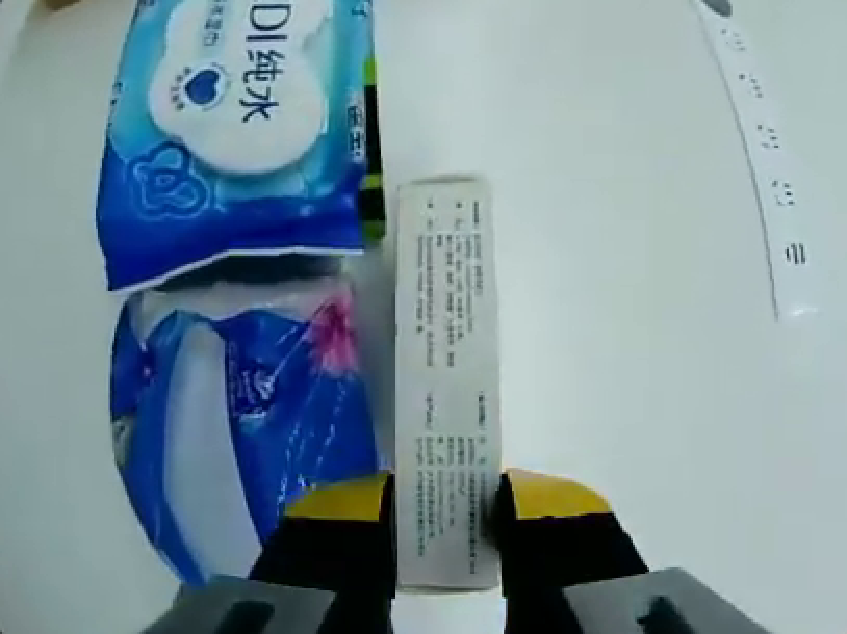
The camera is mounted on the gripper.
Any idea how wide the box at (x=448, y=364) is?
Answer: Roughly 2.7 centimeters.
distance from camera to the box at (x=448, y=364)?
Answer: Roughly 11.4 centimeters.
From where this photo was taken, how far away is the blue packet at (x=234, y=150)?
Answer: Roughly 13.8 centimeters.
